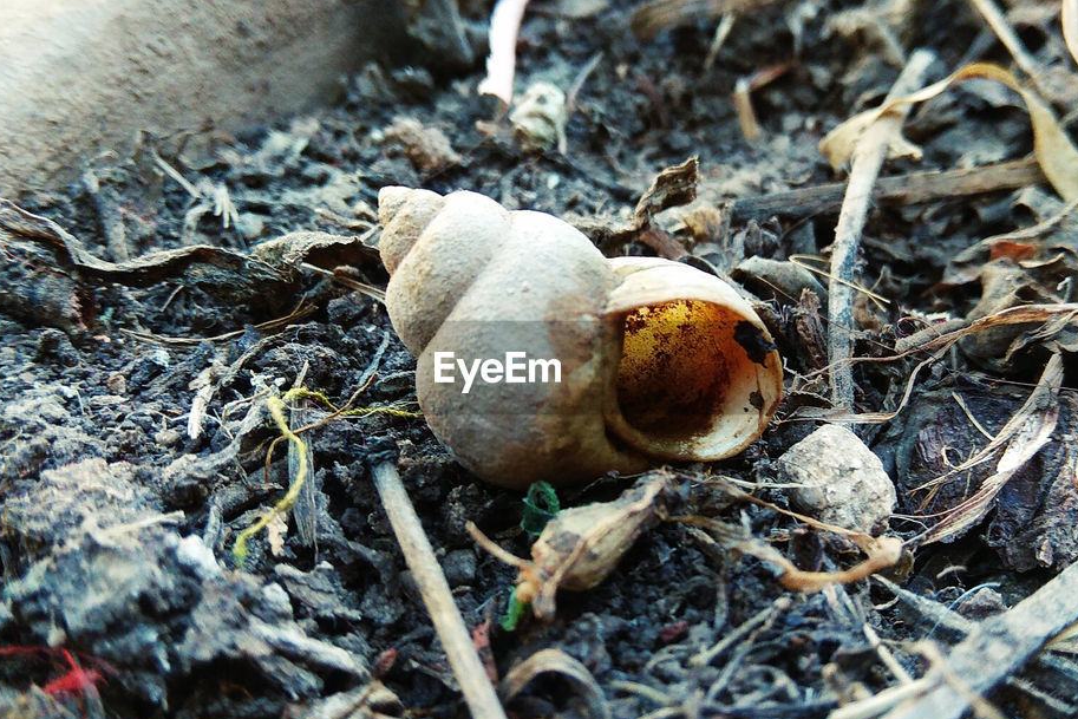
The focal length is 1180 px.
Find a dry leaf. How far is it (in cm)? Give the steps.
Pixel: (580, 544)
Edges: (516, 583), (667, 483)
Size in pixels = sqrt((667 - 516)^2 + (583 - 483)^2) = 181 px
Physical size: about 1.3 cm
Distance = focal length * physical size / size in pixels = 1180 * 1.3 / 181 = 8.5 cm
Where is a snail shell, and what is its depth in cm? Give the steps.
Pixel: (577, 320)
Edges: (385, 263), (765, 424)
Size in pixels = sqrt((765 - 385)^2 + (424 - 263)^2) = 413 px
Physical size: about 3.2 cm
Distance = focal length * physical size / size in pixels = 1180 * 3.2 / 413 = 9.1 cm
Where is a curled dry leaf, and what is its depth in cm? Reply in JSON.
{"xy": [1040, 121], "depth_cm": 13.6}
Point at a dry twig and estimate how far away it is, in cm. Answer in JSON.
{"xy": [997, 652], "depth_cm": 8.6}
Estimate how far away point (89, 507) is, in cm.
8.8
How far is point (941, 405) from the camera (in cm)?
11.2
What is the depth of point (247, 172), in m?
0.134
